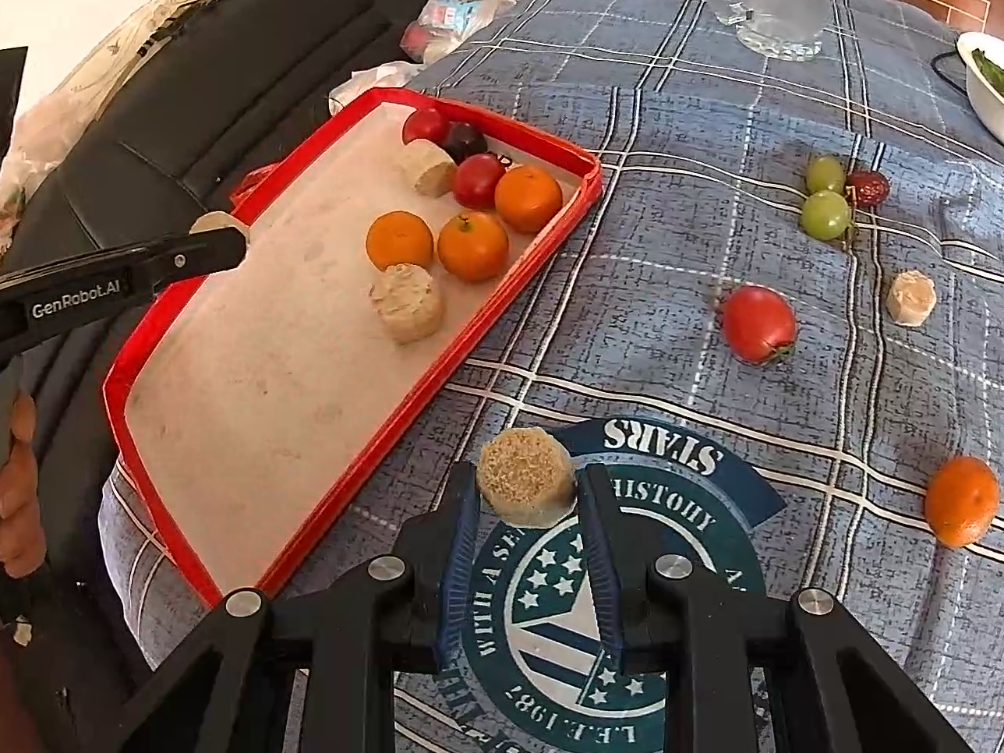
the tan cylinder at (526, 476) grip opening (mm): 24
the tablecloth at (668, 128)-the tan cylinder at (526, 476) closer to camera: tan cylinder
